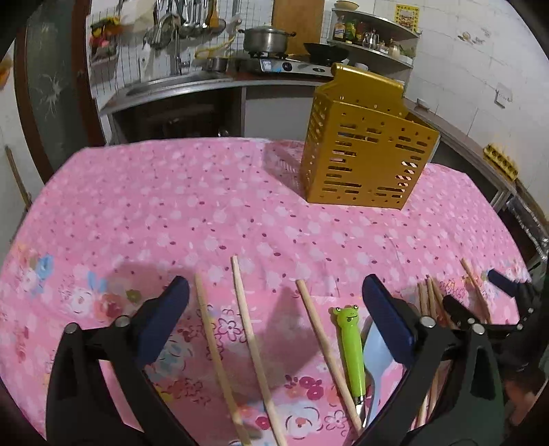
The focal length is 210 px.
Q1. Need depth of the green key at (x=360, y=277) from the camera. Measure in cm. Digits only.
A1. no green key visible

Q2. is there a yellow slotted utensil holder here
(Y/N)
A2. Y

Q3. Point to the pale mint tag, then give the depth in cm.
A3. pale mint tag not visible

